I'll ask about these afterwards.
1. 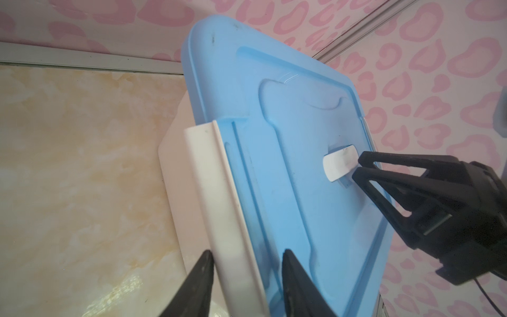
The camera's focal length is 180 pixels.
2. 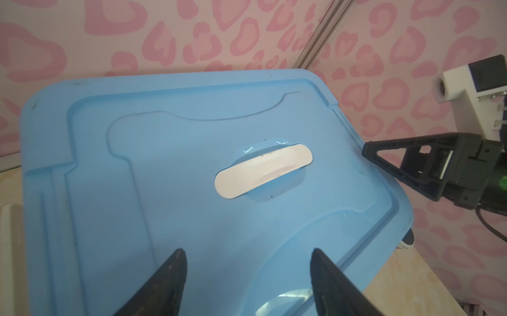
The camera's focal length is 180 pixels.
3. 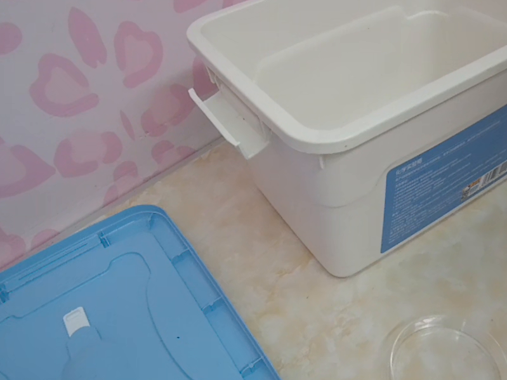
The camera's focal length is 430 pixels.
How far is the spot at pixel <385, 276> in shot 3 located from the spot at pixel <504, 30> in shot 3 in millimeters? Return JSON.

{"value_mm": 282}

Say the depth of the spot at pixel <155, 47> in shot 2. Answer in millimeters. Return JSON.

{"value_mm": 269}

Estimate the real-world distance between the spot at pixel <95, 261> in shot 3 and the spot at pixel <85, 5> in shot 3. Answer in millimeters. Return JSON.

{"value_mm": 243}

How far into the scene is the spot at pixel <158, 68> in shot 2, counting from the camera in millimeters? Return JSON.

{"value_mm": 297}

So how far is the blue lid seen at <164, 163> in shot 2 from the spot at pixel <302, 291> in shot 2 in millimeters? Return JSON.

{"value_mm": 138}

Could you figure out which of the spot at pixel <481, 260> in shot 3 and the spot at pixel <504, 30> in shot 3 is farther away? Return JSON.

{"value": "spot at pixel <504, 30> in shot 3"}

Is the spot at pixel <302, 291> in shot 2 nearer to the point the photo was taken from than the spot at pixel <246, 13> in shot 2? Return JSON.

{"value": true}

